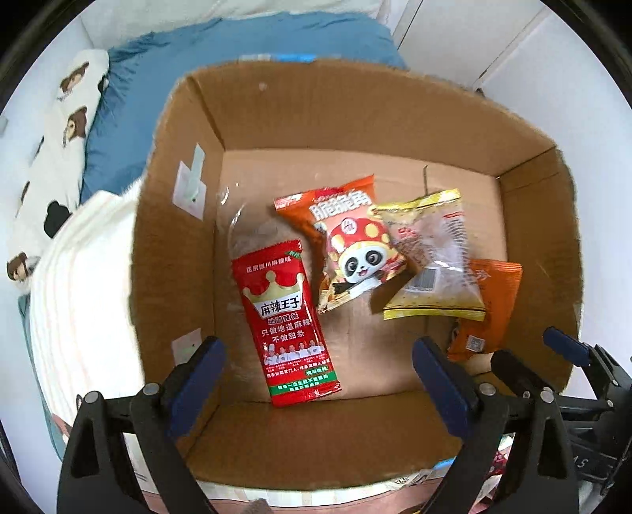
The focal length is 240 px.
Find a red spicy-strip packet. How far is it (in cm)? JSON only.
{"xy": [286, 320], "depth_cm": 18.8}
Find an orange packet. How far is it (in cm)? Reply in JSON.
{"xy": [490, 308], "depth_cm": 18.8}
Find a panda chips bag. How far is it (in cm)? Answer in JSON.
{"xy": [348, 245], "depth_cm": 17.3}
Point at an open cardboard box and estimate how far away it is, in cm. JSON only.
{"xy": [178, 245], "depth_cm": 13.4}
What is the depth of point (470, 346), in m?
0.190
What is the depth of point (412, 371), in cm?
20.8
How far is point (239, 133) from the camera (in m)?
0.176
